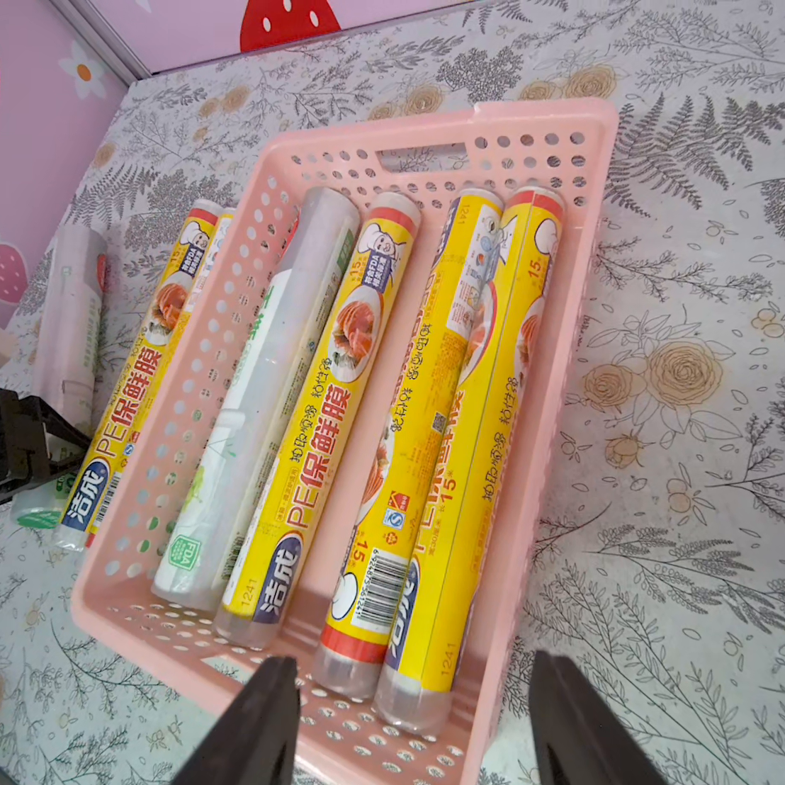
the pink basket @ (x=547, y=143) lateral position vs fingertips (cm; positive means right)	7.9
camera-to-pink basket @ (x=547, y=143) distance (cm)	28.2
